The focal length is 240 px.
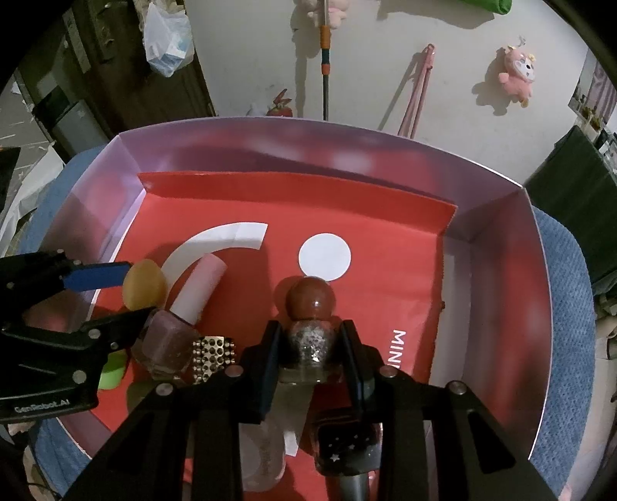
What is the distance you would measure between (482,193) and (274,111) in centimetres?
112.9

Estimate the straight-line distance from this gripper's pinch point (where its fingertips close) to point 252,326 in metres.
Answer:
0.035

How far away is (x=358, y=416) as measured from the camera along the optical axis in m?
0.067

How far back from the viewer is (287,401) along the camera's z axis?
0.374 ft

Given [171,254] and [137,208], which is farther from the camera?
[137,208]

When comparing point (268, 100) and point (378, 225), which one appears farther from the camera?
point (268, 100)

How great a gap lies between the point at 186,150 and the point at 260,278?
11.5cm

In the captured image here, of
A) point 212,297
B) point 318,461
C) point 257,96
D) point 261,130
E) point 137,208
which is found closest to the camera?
point 318,461

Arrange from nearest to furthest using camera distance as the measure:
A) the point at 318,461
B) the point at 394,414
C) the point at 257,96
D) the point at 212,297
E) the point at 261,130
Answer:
1. the point at 394,414
2. the point at 318,461
3. the point at 261,130
4. the point at 212,297
5. the point at 257,96

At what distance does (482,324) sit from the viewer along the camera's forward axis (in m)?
0.108

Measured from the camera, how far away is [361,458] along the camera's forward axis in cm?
8.1

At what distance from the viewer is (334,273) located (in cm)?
14.2

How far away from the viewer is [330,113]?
0.957m

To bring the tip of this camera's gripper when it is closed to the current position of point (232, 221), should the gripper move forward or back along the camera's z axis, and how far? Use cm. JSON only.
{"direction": "forward", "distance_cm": 3.3}

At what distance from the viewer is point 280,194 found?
0.507 ft

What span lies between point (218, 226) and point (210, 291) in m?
0.056

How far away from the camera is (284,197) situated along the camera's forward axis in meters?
0.155

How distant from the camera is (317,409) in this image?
111 mm

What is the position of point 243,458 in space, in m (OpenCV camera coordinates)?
(-0.031, 0.090, 0.082)

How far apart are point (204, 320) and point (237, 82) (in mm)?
1262

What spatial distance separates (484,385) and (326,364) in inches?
3.42

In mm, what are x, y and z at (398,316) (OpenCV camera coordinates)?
(51, 28, 129)

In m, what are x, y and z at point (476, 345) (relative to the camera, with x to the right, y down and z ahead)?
(0.098, 0.046, 0.108)

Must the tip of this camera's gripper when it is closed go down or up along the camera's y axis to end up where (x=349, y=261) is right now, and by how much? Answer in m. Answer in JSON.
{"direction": "up", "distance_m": 0.040}

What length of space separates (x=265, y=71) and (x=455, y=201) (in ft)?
3.788

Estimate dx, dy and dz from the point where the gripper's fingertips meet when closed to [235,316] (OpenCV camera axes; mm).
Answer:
(-46, -7, 7)
